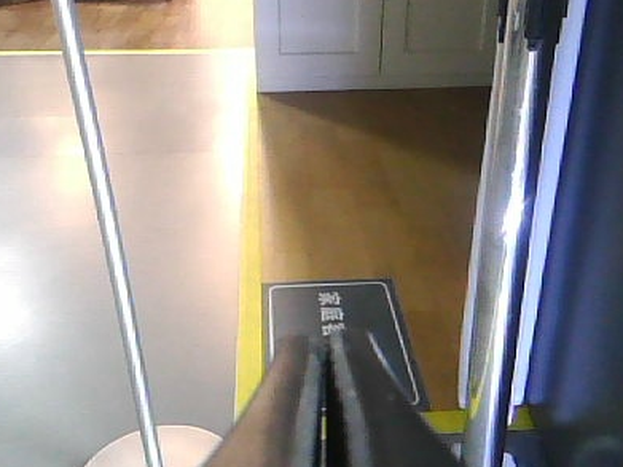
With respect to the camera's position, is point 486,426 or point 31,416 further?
point 31,416

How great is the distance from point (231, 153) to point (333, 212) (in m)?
0.506

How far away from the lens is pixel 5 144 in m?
2.545

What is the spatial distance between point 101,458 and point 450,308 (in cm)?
79.5

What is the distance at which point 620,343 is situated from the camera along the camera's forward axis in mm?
1013

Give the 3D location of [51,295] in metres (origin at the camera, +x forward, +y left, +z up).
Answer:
(1.774, 0.582, -0.138)

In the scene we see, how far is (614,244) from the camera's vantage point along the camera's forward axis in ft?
3.328

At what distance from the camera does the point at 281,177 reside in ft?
7.516

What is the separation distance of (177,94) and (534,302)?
201.8 cm

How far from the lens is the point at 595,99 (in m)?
1.038

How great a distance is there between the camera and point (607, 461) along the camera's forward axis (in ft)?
3.516

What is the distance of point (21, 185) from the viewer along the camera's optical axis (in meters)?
2.273

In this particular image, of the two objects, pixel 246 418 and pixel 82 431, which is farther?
pixel 82 431

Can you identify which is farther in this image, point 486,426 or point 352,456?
point 486,426

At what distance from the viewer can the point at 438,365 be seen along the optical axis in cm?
155.5

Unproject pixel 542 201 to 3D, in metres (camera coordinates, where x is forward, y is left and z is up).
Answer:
(1.132, -0.334, 0.046)

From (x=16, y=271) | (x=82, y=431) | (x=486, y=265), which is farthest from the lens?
(x=16, y=271)

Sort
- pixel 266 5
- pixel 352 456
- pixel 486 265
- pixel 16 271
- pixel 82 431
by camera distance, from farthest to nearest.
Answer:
pixel 266 5 → pixel 16 271 → pixel 82 431 → pixel 486 265 → pixel 352 456

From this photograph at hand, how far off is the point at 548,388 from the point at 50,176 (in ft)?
5.301

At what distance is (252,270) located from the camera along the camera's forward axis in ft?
6.075

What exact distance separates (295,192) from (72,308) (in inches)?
28.69

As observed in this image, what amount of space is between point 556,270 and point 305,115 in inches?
64.86

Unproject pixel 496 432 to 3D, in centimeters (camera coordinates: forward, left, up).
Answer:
(108.3, -25.0, -27.0)
